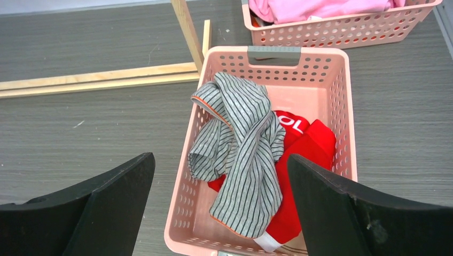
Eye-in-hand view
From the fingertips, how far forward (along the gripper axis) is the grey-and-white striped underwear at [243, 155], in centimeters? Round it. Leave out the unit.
6
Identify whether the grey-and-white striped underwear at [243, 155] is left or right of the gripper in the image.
right
